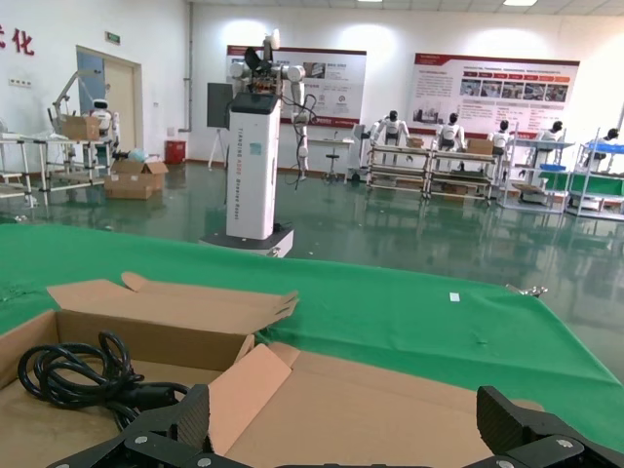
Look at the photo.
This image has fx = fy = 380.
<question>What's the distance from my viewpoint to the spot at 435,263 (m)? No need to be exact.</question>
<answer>3.20 metres</answer>
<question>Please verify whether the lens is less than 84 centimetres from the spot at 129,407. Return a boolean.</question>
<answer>true</answer>
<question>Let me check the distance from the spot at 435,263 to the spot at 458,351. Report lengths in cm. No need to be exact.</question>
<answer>280 centimetres</answer>
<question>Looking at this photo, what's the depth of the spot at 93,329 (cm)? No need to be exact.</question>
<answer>46 centimetres</answer>
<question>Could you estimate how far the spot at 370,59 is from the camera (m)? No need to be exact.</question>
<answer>6.07 metres</answer>
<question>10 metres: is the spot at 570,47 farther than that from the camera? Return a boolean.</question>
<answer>false</answer>
